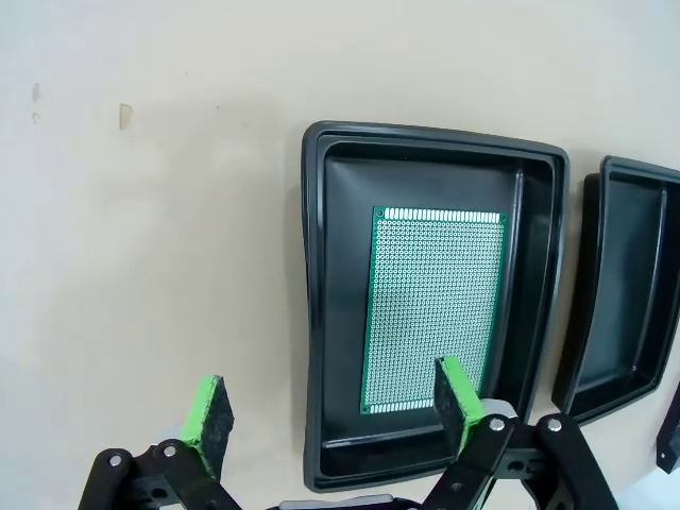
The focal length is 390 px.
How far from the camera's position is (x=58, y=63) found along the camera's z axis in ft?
0.459

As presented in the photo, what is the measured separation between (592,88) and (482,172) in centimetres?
11.8

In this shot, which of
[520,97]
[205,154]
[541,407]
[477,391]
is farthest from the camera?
[541,407]

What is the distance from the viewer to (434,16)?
6.86 inches

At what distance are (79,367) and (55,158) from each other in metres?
0.113

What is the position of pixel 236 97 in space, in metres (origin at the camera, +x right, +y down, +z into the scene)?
(-0.048, -0.076, 0.165)

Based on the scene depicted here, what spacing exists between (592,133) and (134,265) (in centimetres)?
28.7

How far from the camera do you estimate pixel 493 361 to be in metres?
0.221

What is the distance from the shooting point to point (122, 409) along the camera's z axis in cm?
18.3

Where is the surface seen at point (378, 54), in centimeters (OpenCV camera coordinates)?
(2.0, -10.3, 17.4)

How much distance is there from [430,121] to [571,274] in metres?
0.140

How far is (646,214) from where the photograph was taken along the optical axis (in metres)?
0.230

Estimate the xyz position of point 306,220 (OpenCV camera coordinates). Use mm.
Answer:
(-13, -16, 150)

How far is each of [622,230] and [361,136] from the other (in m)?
0.213

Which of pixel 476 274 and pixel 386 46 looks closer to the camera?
pixel 386 46

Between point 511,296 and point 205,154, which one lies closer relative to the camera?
point 205,154

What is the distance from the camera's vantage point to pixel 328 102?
0.571ft

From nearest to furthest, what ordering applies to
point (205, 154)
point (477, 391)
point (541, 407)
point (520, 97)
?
point (205, 154) < point (520, 97) < point (477, 391) < point (541, 407)

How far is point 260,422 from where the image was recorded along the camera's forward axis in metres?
0.201

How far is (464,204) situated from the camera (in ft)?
0.644

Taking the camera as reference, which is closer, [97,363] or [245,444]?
[97,363]

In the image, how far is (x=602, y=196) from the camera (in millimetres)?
182

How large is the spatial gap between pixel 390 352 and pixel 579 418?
16.4 centimetres
